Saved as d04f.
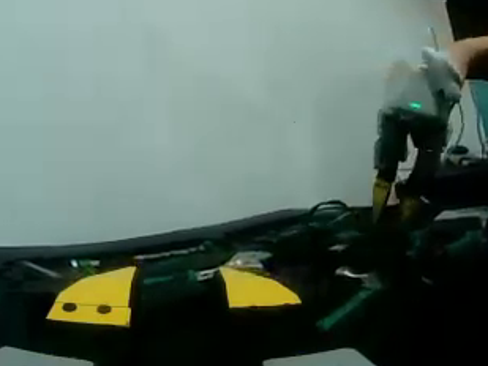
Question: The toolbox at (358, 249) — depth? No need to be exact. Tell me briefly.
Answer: About 341 mm.

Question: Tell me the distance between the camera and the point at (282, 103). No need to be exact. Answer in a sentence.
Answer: Its depth is about 958 mm.

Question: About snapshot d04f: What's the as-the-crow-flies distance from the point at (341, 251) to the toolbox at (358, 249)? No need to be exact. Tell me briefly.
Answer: roughly 19 mm

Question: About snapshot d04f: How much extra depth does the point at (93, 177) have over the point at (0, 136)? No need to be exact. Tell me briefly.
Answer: Around 125 mm, I think.

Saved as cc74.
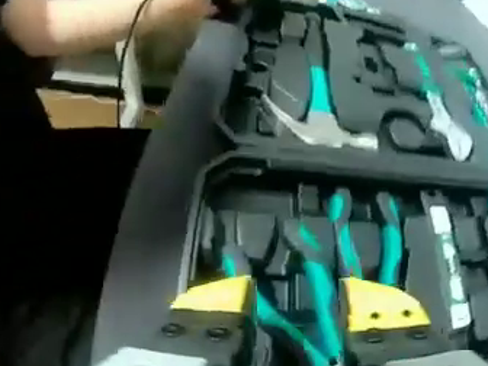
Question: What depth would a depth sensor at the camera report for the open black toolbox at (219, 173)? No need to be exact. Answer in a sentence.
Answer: It's about 223 mm away.

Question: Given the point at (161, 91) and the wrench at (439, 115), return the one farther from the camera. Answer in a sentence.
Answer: The point at (161, 91) lies farther out.

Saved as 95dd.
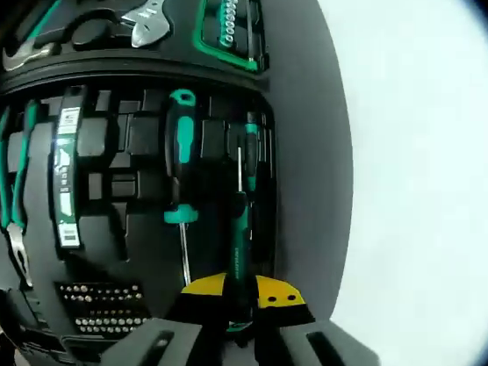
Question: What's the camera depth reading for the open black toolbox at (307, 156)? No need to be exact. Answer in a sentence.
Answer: It's about 229 mm away.

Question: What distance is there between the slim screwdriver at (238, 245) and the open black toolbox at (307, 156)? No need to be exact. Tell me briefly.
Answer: roughly 157 mm

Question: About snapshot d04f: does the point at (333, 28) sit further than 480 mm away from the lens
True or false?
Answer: true

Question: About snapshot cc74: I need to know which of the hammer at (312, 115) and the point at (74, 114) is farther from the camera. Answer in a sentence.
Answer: The point at (74, 114) is further.

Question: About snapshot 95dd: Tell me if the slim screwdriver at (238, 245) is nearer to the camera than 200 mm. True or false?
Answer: true

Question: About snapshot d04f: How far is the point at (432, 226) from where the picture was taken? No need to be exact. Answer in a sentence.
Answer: It's roughly 377 mm from the lens.

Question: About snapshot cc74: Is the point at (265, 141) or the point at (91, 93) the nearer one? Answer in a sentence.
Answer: The point at (265, 141) is closer.

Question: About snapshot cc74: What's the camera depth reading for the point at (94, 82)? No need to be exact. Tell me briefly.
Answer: Depth: 1106 mm.

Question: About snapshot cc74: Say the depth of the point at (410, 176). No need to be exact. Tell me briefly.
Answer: Roughly 227 mm.

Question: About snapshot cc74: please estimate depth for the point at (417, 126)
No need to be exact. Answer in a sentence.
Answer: I'd say 265 mm.

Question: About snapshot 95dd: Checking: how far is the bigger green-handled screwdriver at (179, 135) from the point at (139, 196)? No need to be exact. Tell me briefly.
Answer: Best guess: 53 mm.

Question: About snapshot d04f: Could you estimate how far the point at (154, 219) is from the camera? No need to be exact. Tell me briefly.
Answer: Looks like 710 mm.

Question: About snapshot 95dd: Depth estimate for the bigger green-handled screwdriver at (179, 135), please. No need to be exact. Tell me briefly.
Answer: Maybe 128 mm.

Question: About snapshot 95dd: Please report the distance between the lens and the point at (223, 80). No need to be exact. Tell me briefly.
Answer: Roughly 148 mm.

